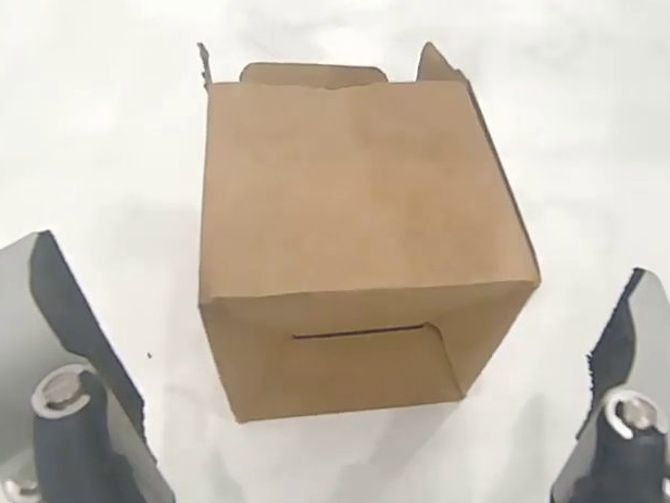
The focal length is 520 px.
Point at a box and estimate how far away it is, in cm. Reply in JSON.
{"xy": [366, 251], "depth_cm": 12.0}
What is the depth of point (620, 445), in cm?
7.8
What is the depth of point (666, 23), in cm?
36.7
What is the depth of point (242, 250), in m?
0.118
